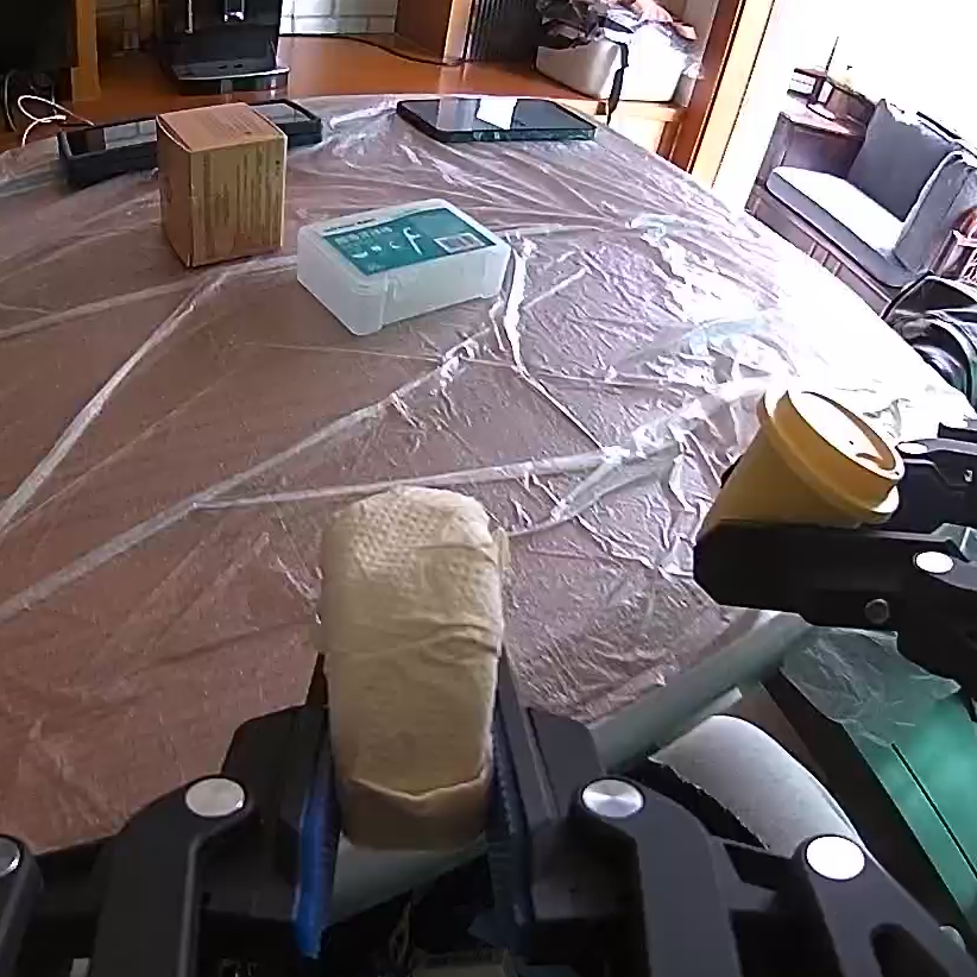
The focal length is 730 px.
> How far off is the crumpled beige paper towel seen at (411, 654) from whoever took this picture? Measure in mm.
87 mm
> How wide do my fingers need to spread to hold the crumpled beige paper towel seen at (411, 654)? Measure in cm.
2.2 cm
